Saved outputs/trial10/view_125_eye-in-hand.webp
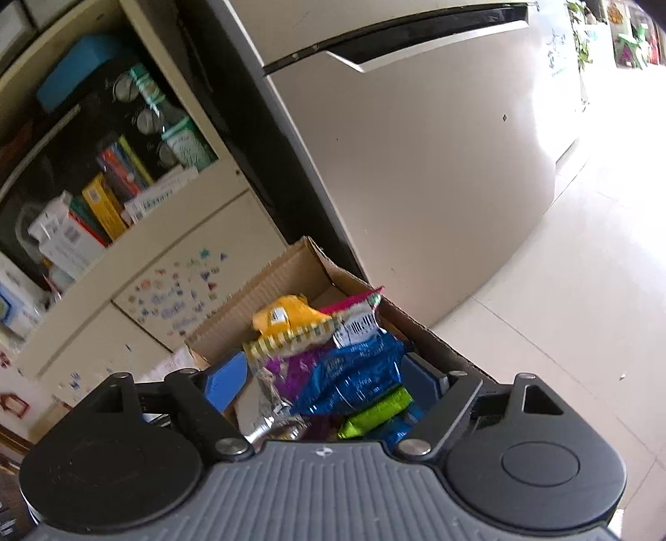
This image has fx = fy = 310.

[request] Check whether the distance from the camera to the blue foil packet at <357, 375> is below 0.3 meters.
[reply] Yep.
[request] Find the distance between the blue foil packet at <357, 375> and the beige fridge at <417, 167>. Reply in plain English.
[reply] Roughly 0.301 meters.
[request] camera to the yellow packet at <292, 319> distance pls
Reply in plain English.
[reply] 0.265 meters or so.
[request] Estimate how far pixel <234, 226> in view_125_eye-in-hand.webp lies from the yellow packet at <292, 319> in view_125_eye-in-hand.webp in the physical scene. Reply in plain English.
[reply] That's roughly 0.218 meters.
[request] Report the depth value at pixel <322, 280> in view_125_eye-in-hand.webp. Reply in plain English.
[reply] 0.390 meters.
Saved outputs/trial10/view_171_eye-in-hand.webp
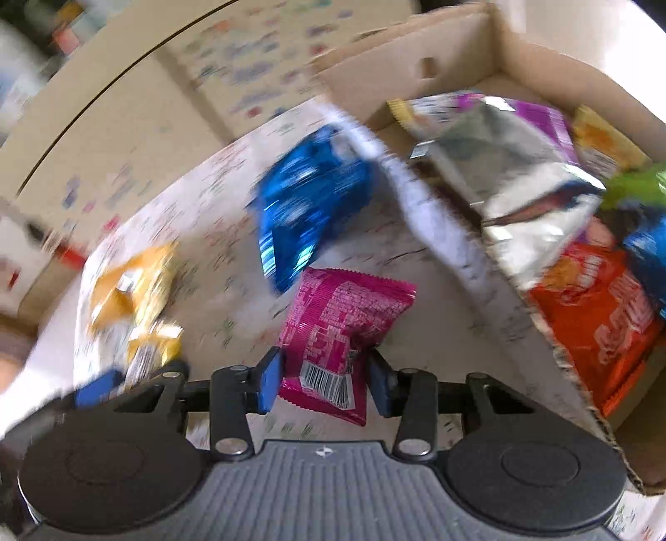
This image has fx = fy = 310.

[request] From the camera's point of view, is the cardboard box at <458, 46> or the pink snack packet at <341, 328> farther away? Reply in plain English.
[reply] Looks like the cardboard box.
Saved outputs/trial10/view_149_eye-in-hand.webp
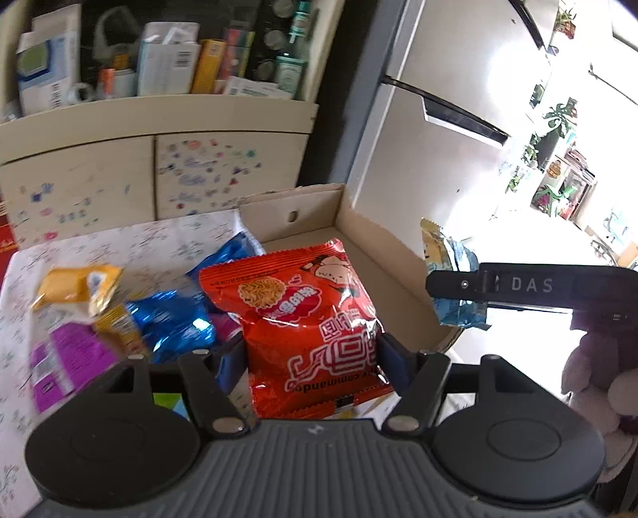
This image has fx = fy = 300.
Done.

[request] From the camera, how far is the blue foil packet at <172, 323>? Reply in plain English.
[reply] 0.242 meters, roughly.
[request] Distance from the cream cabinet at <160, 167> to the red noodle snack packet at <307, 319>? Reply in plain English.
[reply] Roughly 0.388 meters.
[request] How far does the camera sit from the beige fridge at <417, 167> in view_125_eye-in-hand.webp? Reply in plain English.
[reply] Depth: 0.382 meters.
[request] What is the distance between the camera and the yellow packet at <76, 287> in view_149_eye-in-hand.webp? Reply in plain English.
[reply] It's 0.247 meters away.
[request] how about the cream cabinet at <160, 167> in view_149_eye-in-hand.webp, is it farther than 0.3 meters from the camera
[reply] Yep.
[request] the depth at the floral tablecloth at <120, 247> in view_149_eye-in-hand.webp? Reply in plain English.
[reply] Looks like 0.373 meters.
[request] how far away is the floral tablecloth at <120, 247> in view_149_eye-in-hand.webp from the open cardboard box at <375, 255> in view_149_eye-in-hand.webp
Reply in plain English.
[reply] About 0.393 meters, straight-line.
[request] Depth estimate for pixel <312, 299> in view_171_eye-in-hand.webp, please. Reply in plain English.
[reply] About 0.142 meters.
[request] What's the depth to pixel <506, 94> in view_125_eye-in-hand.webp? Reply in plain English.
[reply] About 0.382 meters.
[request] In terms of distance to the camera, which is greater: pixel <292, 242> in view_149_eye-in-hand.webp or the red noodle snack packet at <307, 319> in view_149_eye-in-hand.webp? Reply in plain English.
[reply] Pixel <292, 242> in view_149_eye-in-hand.webp is deeper.
